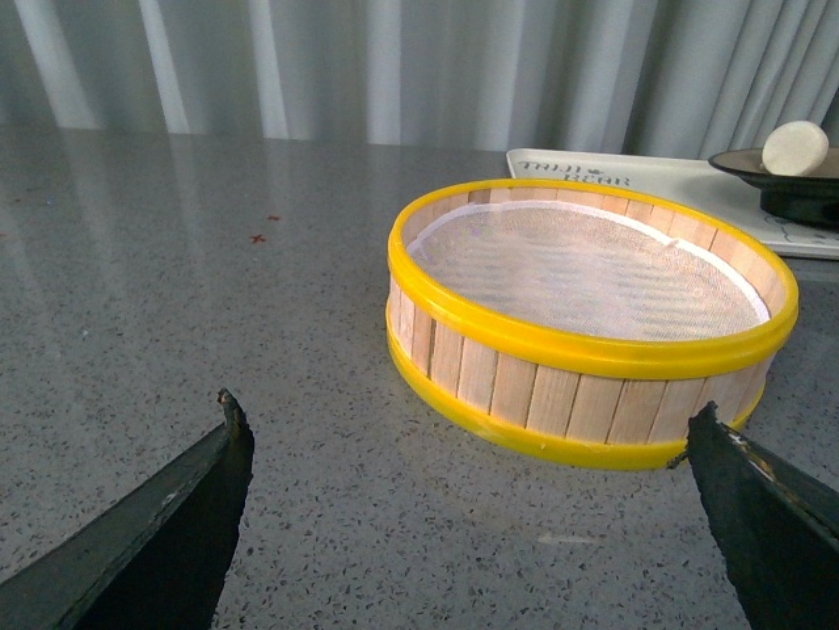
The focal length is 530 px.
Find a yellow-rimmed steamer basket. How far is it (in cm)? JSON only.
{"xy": [557, 394], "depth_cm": 21.9}
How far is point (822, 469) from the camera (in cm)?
24.3
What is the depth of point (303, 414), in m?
0.257
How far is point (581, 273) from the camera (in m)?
0.342
